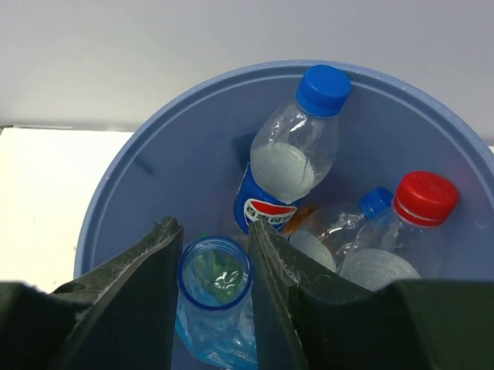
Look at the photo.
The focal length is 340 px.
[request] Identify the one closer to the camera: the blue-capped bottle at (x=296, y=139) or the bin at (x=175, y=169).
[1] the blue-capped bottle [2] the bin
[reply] 1
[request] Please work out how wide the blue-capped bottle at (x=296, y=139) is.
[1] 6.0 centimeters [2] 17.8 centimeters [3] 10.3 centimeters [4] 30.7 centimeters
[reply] 1
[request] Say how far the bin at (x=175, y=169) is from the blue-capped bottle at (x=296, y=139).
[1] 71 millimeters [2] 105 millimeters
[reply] 2
